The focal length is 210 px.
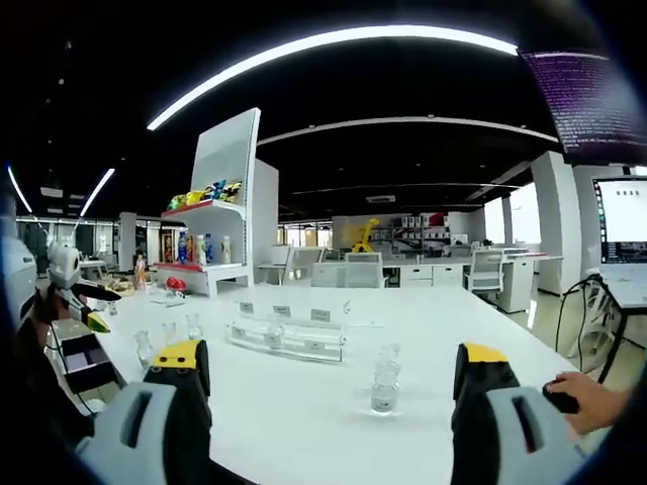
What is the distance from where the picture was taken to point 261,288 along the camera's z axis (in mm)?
1324

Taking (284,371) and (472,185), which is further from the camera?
(472,185)

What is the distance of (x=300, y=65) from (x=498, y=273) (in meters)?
3.352

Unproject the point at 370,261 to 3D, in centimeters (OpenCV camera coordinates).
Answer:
(44.6, 20.3, 244.2)

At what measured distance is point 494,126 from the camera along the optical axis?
2.078m

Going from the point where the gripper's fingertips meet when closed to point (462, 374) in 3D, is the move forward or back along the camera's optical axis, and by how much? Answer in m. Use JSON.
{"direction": "back", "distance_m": 0.058}

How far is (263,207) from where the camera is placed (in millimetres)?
3552

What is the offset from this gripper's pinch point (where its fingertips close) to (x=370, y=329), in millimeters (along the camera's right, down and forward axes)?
(111, 218, 503)

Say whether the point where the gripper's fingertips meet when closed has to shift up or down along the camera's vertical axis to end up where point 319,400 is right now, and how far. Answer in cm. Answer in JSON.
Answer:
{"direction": "down", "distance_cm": 21.8}

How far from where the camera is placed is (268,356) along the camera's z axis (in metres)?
0.459

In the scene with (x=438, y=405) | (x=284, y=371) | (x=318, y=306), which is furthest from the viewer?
(x=318, y=306)

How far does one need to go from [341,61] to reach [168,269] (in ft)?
8.143

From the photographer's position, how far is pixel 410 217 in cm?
516.8

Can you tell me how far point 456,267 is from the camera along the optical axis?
2.258 metres

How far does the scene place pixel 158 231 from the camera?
6.116m

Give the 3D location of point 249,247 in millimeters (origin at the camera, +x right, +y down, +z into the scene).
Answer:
(-550, 23, 1346)

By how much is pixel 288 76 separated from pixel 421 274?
2.809 meters

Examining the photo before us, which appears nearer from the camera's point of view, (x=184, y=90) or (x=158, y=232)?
(x=184, y=90)

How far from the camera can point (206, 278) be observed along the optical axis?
100.1 centimetres

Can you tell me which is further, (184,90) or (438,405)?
(184,90)

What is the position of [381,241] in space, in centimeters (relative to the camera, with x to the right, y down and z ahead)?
(128.0, -4.3, 541.0)

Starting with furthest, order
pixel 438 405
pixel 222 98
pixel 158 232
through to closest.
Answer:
1. pixel 158 232
2. pixel 222 98
3. pixel 438 405

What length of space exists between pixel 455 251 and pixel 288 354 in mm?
5087

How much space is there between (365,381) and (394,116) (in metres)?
3.033

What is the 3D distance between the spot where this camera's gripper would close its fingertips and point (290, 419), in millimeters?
257

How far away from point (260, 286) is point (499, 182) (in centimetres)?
569.0

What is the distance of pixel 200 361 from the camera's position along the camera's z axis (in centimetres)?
7.8
